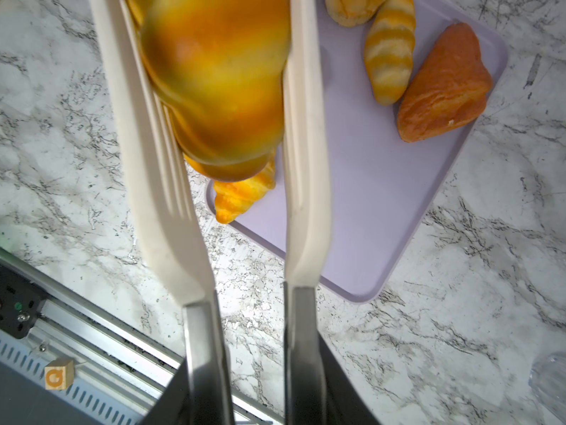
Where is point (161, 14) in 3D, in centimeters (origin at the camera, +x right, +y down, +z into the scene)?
(-3.0, -4.6, 5.5)

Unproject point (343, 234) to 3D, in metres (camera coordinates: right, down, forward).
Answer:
(0.081, 0.027, 0.334)

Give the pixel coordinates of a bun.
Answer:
[351,11]

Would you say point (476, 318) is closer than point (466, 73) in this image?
No

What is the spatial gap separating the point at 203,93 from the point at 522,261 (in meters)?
0.456

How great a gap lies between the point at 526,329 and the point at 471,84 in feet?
1.023

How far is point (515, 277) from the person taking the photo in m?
0.353

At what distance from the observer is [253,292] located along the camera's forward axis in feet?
1.097

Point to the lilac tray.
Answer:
(373,205)

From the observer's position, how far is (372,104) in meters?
0.329

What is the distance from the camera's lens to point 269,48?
0.065 metres

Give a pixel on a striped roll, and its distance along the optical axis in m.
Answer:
[388,51], 0.294 m

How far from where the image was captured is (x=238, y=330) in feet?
1.100

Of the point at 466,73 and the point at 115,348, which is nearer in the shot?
the point at 466,73

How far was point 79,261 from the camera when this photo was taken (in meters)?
0.319

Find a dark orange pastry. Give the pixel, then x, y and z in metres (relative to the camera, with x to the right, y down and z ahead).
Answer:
(443, 84), at (0.186, -0.141, 0.291)

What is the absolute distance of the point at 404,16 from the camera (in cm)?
29.7

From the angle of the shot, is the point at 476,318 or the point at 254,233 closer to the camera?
the point at 254,233

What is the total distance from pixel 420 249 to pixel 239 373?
29.8 cm

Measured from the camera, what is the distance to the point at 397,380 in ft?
1.148

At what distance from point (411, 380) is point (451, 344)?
0.234 ft
